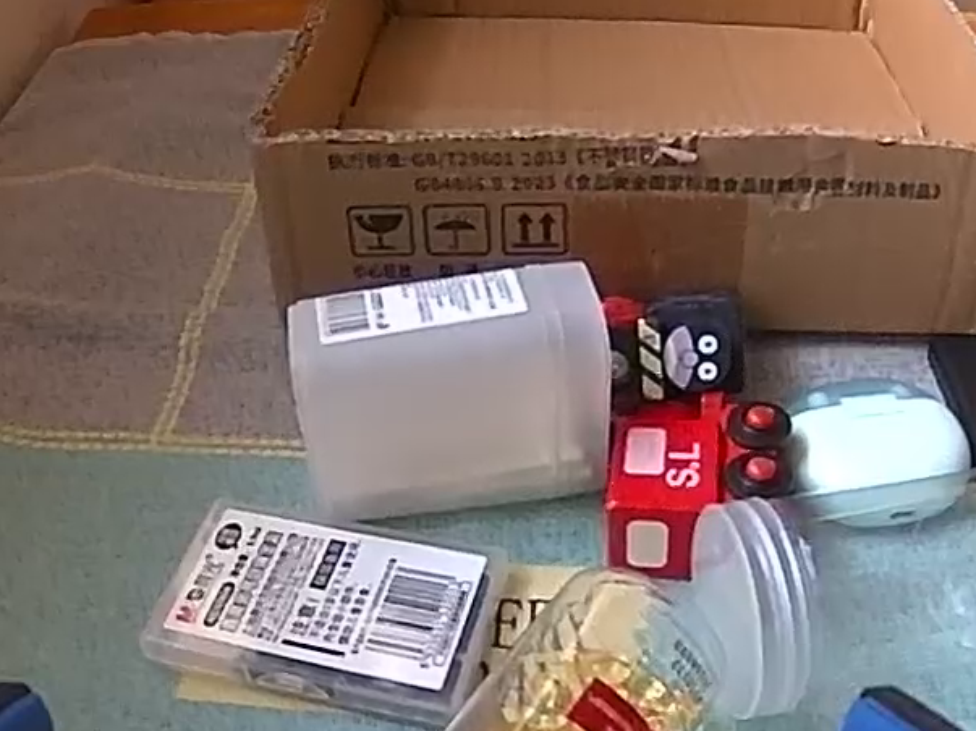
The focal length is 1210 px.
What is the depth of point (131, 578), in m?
0.334
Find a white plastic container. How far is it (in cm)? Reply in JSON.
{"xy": [431, 393], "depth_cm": 31.4}
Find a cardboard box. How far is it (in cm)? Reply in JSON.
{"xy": [666, 94], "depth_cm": 50.4}
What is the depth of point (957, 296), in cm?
37.4
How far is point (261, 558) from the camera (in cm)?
32.3
